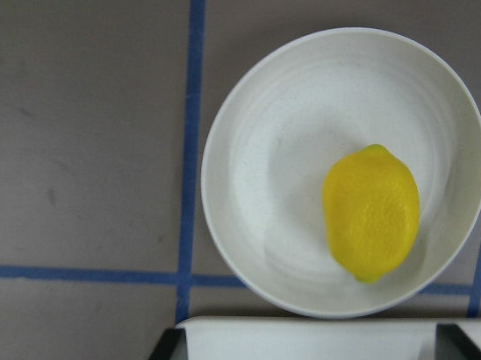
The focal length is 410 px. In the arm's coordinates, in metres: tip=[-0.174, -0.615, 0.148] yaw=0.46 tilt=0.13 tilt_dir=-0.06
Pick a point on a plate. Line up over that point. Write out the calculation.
Plate: pixel (340, 91)
Spot straight below the gripper: (274, 235)
Gap right in the picture ≈ 0.048 m
Gap up in the picture ≈ 0.103 m
Picture right, in the arm's axes = (cos(yaw), sin(yaw)) = (cos(0.46), sin(0.46)) = (0.896, 0.444)
Picture up, in the arm's axes = (-sin(yaw), cos(yaw)) = (-0.444, 0.896)
Move = gap right × picture right + gap up × picture up = 0.048 × (0.896, 0.444) + 0.103 × (-0.444, 0.896) = (-0.003, 0.114) m
New position = tip + move = (-0.174, -0.615) + (-0.003, 0.114) = (-0.177, -0.501) m
Distance to move = √((-0.003)² + 0.114²) = 0.114 m
Lined up to begin with (within 0.02 m)? 0.114 ≥ 0.02, so no
